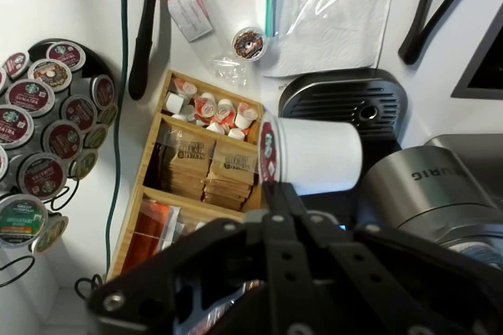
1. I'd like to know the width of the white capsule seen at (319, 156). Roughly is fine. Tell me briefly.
Around 5 cm across.
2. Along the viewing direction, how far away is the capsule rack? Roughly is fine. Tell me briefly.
Roughly 36 cm.
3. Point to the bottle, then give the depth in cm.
I can't see the bottle here.
